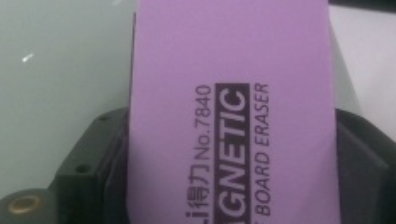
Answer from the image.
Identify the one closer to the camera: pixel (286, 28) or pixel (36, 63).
pixel (286, 28)
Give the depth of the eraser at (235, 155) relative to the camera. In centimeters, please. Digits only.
8.6
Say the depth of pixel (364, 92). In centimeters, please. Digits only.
40.2
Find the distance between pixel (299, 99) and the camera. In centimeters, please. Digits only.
8.7
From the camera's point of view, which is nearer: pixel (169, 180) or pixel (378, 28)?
pixel (169, 180)
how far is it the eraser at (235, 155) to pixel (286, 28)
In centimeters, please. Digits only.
3.2
